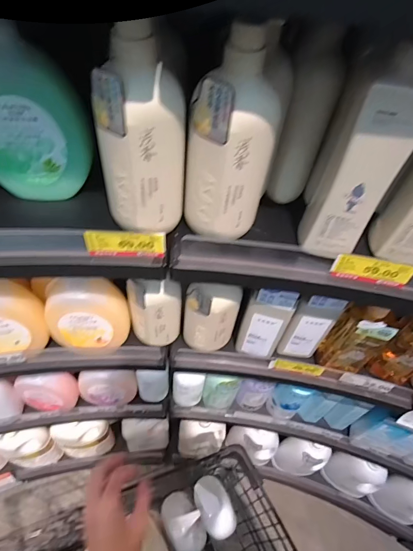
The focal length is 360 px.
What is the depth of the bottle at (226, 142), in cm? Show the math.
Opposite edges: (242, 22), (225, 238)
Real size ≈ 22.7 cm
Size in pixels = √((242 − 225)² + (238 − 22)²) = 217 px
Depth = focal length × real size ÷ size in pixels = 360 × 22.7 ÷ 217 = 37.7 cm
